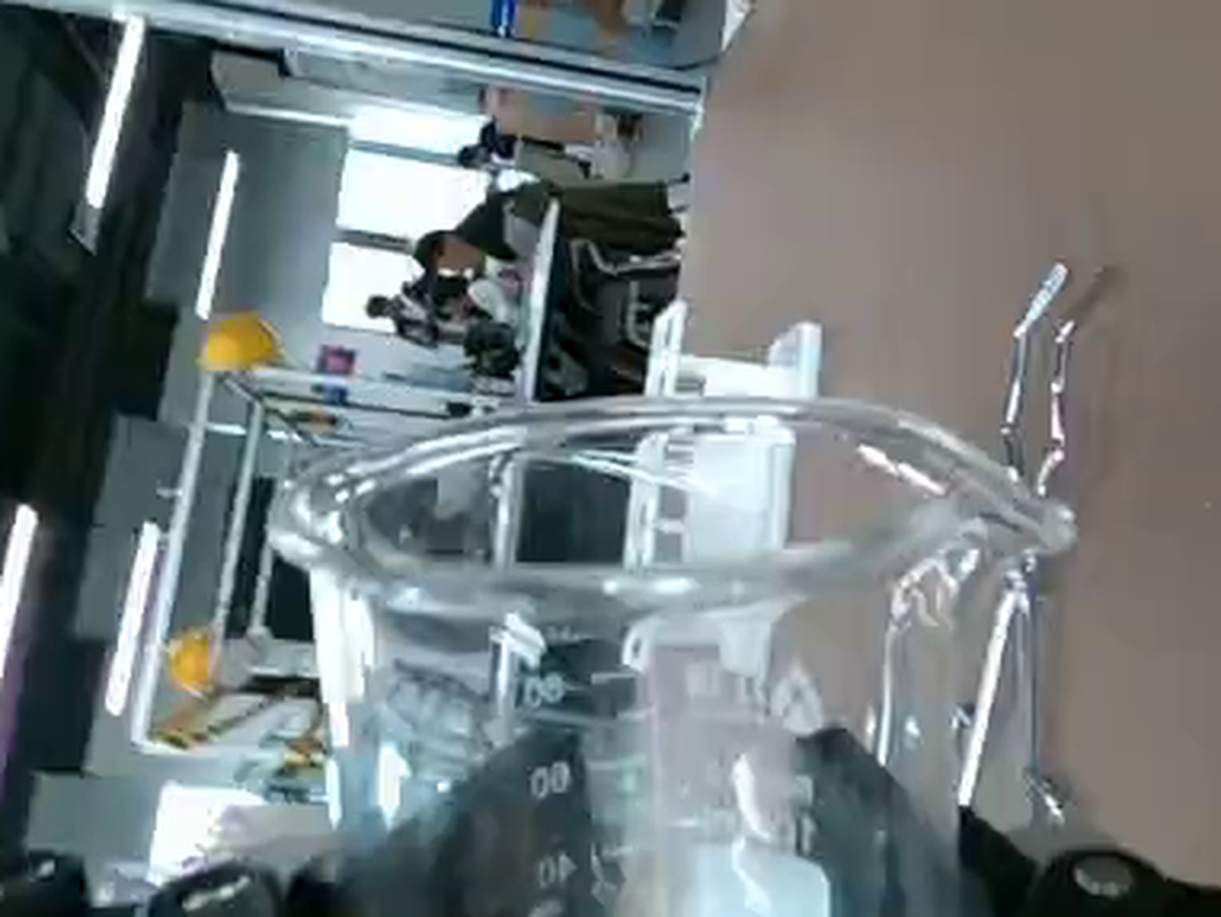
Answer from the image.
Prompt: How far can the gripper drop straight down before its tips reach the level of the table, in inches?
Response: I'd estimate 7.4 inches.

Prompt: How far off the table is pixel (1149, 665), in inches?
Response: It's 0.0 inches up.

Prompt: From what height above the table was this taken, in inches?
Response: It's 9.0 inches up.

